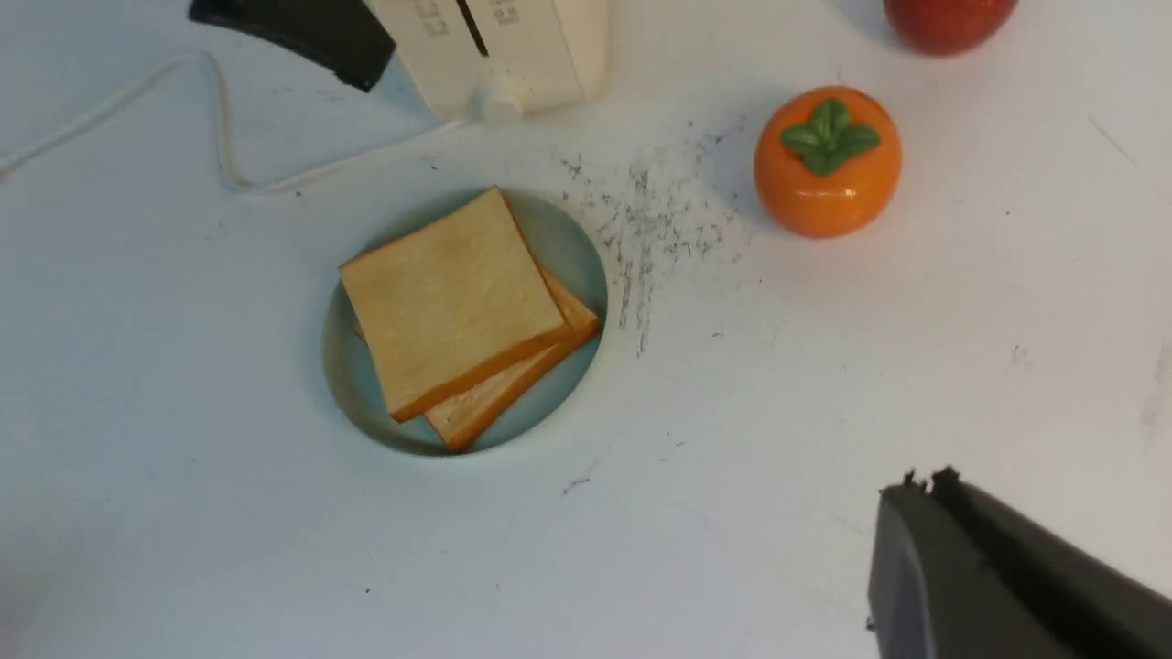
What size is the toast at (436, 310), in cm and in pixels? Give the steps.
Physical size ≈ 11.2 cm
Edge pixels: (368, 345), (533, 261)
Apparent size = √((533 − 368)² + (345 − 261)²) = 185 px
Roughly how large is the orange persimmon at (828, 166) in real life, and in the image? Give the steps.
Physical size ≈ 8.5 cm
Edge pixels: (828, 87), (828, 237)
Apparent size = 237 − 87 = 150 px
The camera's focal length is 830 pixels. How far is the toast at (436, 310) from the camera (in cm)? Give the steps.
Distance = focal length × physical size ÷ apparent size = 830 × 11.2 ÷ 185 = 50.2 cm
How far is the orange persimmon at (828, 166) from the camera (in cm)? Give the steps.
Distance = focal length × physical size ÷ apparent size = 830 × 8.5 ÷ 150 = 47.0 cm
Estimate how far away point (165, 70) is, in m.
0.699
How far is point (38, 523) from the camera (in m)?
0.537
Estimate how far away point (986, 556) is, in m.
0.090
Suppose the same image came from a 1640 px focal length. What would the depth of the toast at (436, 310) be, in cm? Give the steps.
Distance = focal length × physical size ÷ apparent size = 1640 × 11.2 ÷ 185 = 99.3 cm
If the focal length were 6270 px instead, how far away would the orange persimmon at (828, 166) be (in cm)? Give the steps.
Distance = focal length × physical size ÷ apparent size = 6270 × 8.5 ÷ 150 = 355.3 cm
